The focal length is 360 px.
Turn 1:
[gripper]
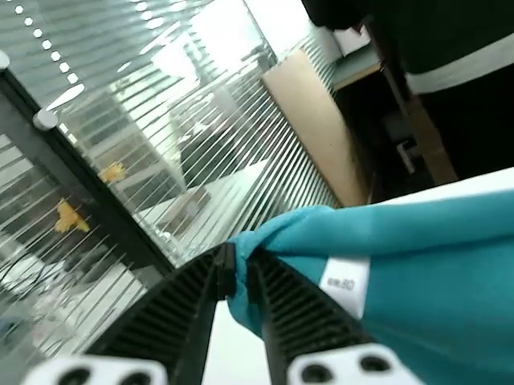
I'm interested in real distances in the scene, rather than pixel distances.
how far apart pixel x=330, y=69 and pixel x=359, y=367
2161 millimetres
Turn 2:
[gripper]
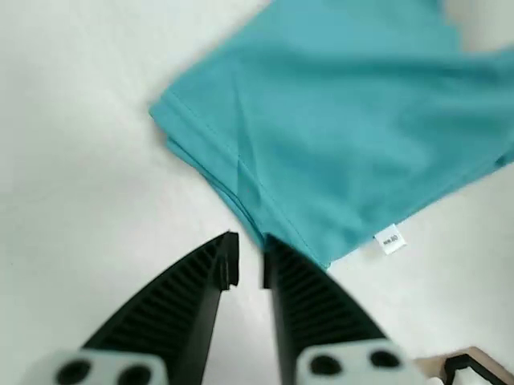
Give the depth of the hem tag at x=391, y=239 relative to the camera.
225 millimetres
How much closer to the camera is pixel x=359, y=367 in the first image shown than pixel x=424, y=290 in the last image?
158 millimetres
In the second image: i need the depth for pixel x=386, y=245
226 millimetres
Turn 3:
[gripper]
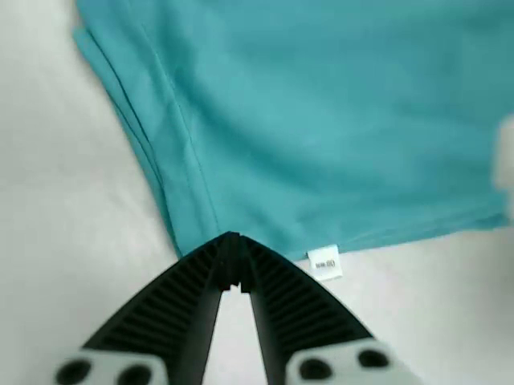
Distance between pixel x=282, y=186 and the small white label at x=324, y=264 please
44 millimetres
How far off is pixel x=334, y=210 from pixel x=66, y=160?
132 millimetres
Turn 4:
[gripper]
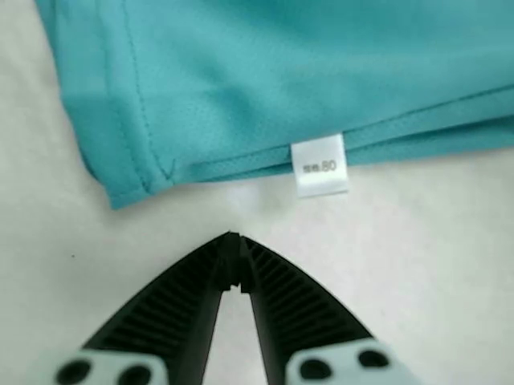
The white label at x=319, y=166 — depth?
104 millimetres
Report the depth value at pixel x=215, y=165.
111 millimetres
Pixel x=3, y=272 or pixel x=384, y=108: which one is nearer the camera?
Pixel x=384, y=108
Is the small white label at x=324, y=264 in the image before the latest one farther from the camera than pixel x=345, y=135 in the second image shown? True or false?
False
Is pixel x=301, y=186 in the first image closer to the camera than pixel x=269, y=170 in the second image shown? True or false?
False
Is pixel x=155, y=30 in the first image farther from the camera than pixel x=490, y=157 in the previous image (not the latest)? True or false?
True
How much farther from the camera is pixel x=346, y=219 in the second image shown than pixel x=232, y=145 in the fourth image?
120 millimetres
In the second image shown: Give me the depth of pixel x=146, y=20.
213 millimetres
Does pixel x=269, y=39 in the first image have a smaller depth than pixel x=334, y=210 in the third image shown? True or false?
False
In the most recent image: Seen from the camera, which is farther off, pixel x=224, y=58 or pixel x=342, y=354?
Pixel x=224, y=58
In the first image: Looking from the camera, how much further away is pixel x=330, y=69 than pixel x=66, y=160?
1448 millimetres
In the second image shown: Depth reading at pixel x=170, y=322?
88 millimetres
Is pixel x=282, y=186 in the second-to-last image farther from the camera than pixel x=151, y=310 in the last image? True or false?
True
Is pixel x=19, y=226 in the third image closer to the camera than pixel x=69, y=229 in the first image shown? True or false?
True
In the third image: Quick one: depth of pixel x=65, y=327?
208 millimetres
